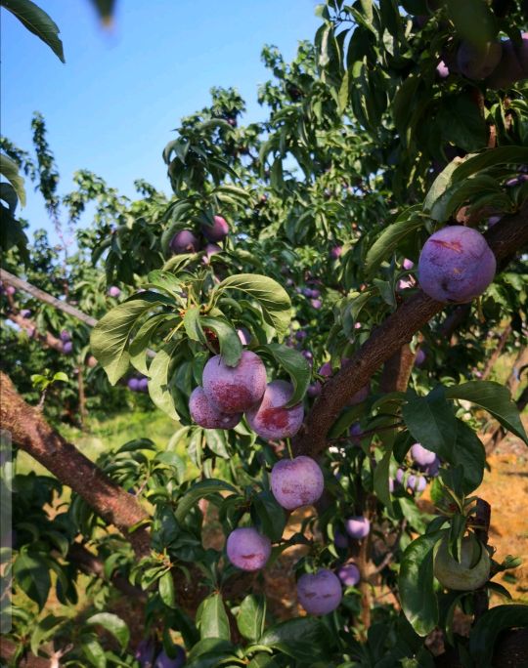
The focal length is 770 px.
The span of the unripe green plum at [463, 568] from edge to edge is 1.8in.
The estimated width of the plum at [456, 265] is 2.2in.
The true length of the green leaf at [419, 584], not its pixel size, is 3.1in.
